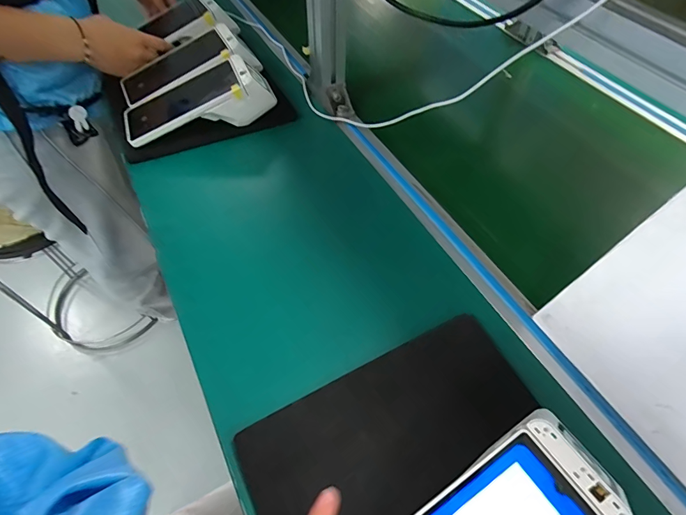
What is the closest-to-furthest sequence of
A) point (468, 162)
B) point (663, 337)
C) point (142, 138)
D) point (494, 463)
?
1. point (494, 463)
2. point (663, 337)
3. point (142, 138)
4. point (468, 162)

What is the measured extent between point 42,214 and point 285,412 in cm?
57.4

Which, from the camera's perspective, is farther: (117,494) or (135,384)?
(135,384)

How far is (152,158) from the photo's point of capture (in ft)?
1.749

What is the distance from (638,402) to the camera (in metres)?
0.335

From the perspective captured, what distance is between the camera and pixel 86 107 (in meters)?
0.596

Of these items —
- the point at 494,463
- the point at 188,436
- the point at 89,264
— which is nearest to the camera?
the point at 494,463

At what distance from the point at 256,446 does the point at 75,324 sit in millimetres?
1144

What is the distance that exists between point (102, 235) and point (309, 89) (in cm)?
49.4

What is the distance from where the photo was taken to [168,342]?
3.814 ft

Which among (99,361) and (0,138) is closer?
(0,138)

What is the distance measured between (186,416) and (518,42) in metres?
1.285

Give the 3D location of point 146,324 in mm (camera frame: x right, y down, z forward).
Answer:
(-597, 205, 1160)

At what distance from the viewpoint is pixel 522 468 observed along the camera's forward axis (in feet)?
0.869

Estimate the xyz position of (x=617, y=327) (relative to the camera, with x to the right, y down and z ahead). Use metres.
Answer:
(0.246, 0.063, 0.343)

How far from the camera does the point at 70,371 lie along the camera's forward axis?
3.817ft

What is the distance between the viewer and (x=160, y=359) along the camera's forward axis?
1172 mm

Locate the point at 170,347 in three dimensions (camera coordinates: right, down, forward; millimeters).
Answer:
(-527, 276, 1164)

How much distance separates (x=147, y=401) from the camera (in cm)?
117.2

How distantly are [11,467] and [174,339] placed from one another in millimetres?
905

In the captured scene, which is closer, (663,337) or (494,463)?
(494,463)

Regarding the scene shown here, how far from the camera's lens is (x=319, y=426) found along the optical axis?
1.062 feet

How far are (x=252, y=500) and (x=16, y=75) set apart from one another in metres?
0.601
